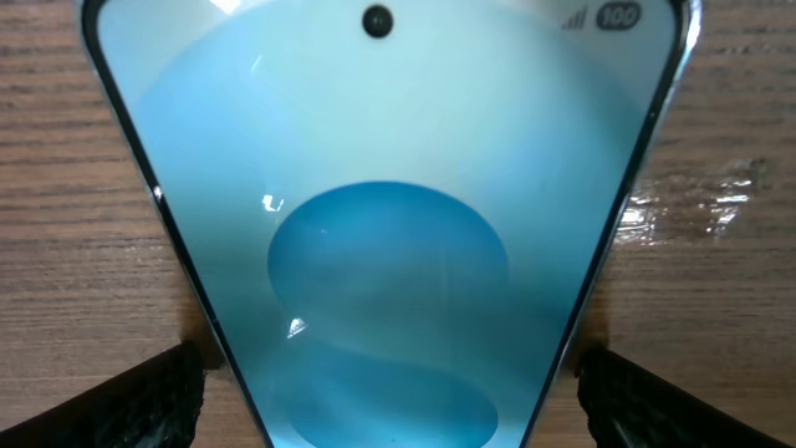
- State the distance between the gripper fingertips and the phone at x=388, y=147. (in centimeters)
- The gap is 5.8 centimeters.
